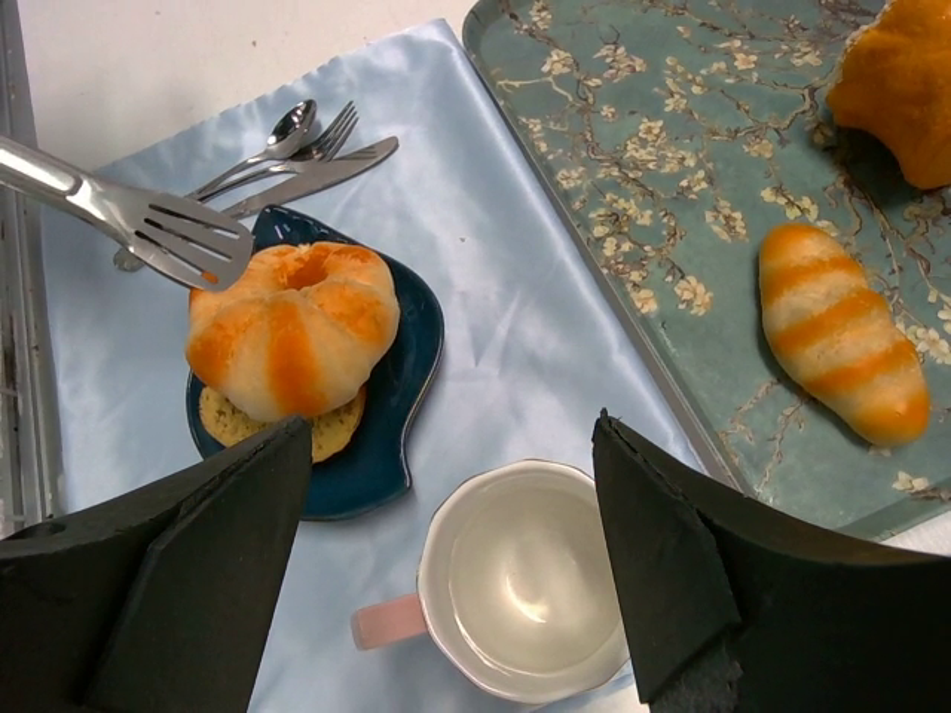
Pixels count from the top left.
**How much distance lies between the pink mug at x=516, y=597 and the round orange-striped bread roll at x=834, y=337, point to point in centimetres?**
20.1

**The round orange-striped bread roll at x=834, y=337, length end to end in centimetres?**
12.9

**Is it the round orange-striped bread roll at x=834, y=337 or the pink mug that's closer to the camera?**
pink mug

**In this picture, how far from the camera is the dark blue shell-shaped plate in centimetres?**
31.4

